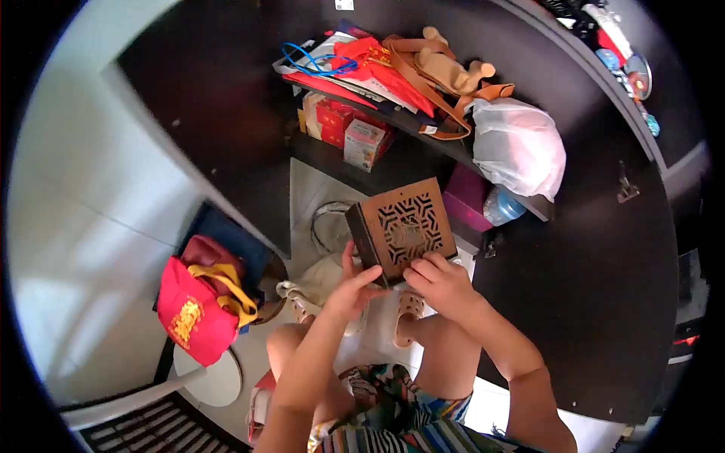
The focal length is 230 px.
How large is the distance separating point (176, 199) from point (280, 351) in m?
0.550

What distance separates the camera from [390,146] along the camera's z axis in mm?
895

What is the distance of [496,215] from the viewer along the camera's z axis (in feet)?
2.417

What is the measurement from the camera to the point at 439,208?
35.2 cm

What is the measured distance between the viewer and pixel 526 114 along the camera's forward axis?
0.366m

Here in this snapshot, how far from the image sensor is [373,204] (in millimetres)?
336

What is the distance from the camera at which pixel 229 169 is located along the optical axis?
116.7 centimetres

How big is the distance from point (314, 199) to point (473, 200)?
604mm

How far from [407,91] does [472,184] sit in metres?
0.461

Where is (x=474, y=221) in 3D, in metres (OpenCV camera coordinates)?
(0.451, -0.021, 0.851)

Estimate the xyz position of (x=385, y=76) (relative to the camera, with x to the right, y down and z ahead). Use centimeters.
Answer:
(5.7, -35.0, 46.0)

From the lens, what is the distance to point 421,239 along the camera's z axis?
1.155 ft

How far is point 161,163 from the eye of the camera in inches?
20.12

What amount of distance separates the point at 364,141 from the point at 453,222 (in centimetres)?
44.9

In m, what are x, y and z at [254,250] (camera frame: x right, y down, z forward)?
(-0.264, 0.059, 0.532)

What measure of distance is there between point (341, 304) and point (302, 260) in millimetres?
528

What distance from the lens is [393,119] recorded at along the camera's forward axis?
19.77 inches
